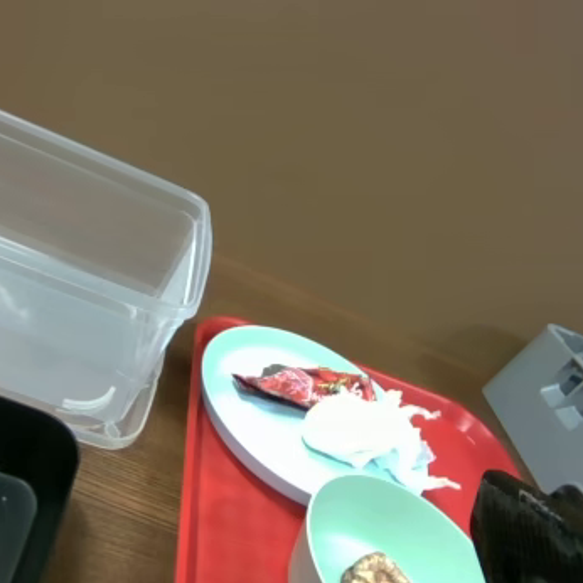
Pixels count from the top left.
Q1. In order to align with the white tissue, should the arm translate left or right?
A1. Looks like right.

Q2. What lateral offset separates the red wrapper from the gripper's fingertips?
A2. Should be 2.7 inches right.

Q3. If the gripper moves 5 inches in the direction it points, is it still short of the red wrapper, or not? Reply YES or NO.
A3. YES.

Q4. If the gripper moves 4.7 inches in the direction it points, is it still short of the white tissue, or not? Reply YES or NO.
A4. YES.

